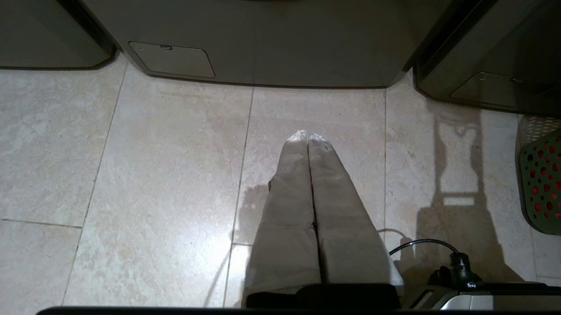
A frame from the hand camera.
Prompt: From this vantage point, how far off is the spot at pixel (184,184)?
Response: 65.7 cm

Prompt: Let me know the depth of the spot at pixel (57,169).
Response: 66.6 cm

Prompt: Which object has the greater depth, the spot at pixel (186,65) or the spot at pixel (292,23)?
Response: the spot at pixel (186,65)

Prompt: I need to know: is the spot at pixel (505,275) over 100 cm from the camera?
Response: no

